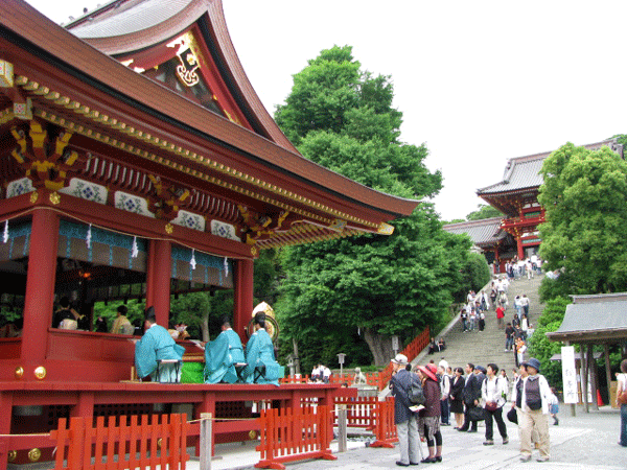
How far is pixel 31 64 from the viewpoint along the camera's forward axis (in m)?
7.15

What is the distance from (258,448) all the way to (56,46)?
20.6 feet

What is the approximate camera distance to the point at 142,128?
8750mm

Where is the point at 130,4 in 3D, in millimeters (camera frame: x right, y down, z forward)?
(-4496, -5649, 14359)

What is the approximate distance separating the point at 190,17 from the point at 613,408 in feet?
61.6

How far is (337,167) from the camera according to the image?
30.2m

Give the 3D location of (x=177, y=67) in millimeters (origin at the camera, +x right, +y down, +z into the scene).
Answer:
(-2781, -3420, 11945)

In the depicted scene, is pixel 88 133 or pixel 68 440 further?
pixel 88 133

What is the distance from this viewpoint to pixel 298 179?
11.6 m

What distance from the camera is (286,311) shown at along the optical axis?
28.3m

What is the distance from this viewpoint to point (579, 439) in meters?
12.6

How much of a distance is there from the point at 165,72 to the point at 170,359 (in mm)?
5893

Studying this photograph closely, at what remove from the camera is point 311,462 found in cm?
966

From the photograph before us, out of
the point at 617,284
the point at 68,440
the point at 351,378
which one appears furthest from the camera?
the point at 617,284

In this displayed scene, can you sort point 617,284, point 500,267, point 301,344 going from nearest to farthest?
point 617,284 < point 301,344 < point 500,267

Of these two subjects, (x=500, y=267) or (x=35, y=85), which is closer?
(x=35, y=85)

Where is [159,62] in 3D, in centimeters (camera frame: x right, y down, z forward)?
(-303, -340, 1152)

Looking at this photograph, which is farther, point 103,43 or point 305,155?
point 305,155

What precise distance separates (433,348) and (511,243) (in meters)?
32.2

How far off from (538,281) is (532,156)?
1908cm

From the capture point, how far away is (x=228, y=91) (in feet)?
42.4

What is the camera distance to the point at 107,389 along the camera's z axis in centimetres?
802

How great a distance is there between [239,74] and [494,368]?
8353 millimetres
